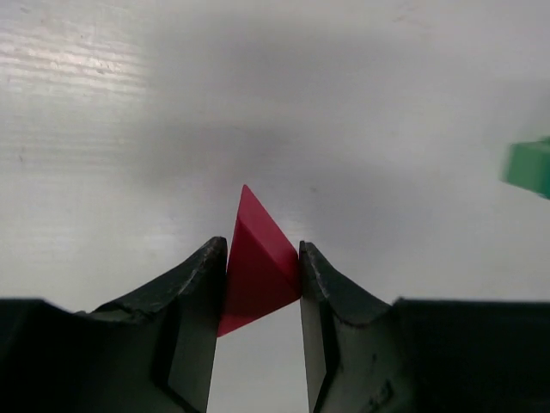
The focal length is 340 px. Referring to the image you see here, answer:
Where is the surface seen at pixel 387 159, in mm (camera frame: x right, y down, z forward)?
(76, -34, 227)

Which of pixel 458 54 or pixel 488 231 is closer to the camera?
pixel 458 54

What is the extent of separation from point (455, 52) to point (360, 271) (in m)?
0.161

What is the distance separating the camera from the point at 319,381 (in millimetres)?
75

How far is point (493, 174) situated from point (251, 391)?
0.257m

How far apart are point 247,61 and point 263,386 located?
9.51 inches

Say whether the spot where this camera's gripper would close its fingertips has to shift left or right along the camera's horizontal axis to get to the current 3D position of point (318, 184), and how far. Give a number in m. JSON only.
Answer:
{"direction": "right", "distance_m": 0.034}

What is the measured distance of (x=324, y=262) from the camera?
0.373 feet

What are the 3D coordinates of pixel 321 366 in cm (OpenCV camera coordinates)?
(1.0, 3.2, 6.9)

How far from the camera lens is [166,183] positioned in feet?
0.628

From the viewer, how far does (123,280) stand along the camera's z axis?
20.6 centimetres

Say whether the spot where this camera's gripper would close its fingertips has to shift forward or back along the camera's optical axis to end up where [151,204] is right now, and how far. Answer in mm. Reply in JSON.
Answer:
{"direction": "forward", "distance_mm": 44}

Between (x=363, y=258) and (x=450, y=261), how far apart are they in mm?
86

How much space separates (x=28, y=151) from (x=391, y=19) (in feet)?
0.683

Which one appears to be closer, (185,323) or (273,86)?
(185,323)

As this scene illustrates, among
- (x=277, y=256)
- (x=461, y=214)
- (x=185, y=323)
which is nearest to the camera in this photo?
(x=185, y=323)

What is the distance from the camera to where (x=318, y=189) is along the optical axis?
0.723ft

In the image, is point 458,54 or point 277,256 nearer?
point 277,256

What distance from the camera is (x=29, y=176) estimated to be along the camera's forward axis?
0.560 feet

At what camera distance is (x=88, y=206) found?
0.604ft

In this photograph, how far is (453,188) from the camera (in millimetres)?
252

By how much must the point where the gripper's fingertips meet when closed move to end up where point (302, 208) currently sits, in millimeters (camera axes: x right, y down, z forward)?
(24, -17, 73)

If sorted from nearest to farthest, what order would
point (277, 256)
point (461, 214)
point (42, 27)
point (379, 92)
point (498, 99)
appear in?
point (277, 256), point (42, 27), point (379, 92), point (498, 99), point (461, 214)

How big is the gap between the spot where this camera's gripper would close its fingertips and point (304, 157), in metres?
0.081

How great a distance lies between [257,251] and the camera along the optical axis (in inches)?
4.62

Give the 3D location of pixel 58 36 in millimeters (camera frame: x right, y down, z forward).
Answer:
(-99, -79, 153)

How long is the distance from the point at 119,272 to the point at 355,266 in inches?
6.38
